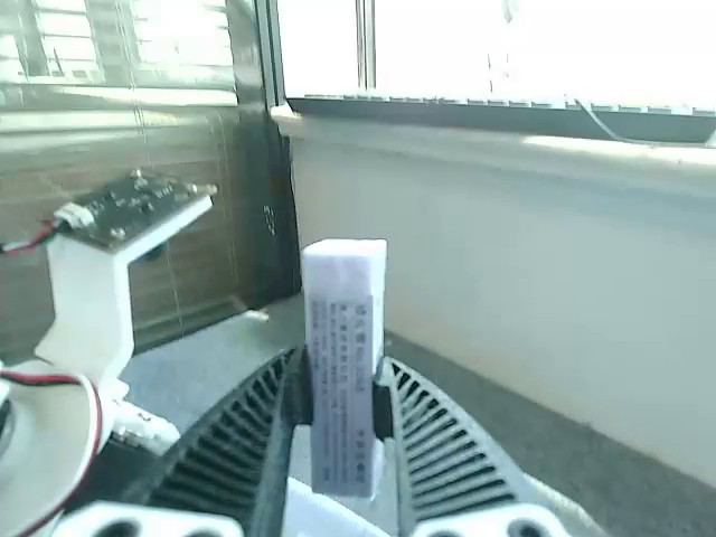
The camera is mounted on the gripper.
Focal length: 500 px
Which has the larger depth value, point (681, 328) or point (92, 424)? point (681, 328)
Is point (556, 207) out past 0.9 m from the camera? no
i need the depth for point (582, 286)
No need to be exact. ~0.44 m
